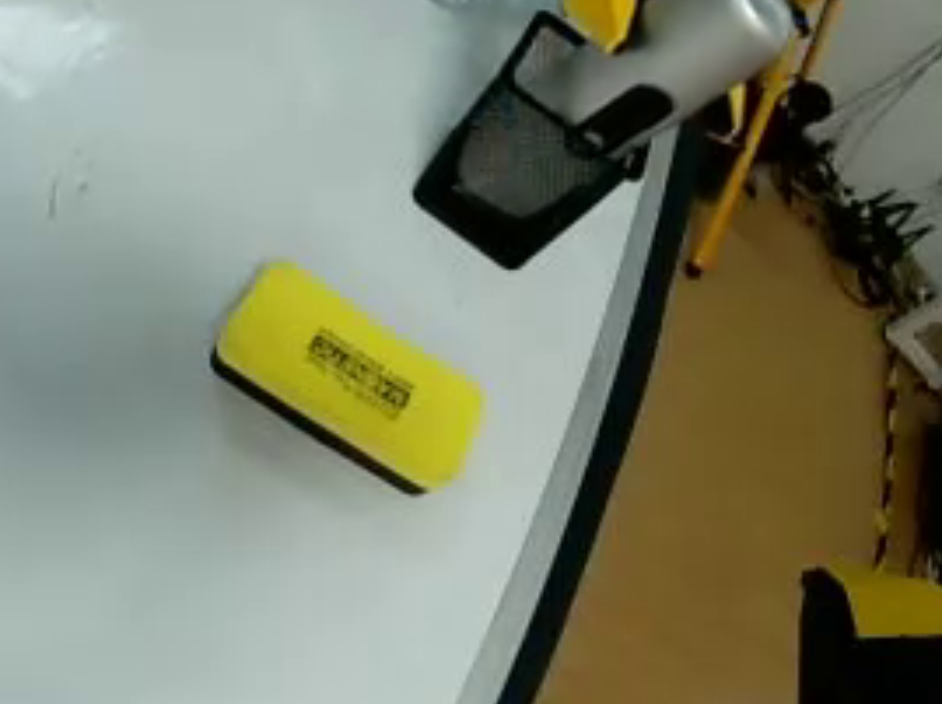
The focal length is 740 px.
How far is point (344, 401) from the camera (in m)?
0.292
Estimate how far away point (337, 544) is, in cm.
28.0
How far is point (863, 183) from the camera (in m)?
2.353
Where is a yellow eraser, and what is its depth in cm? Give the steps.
Pixel: (302, 348)
Edges: (239, 309), (462, 454)
Span in pixels = sqrt((462 - 239)^2 + (454 - 309)^2) = 266 px
Actual span ≈ 11.1 cm
Depth = focal length * actual span / span in pixels = 740 * 11.1 / 266 = 30.9 cm
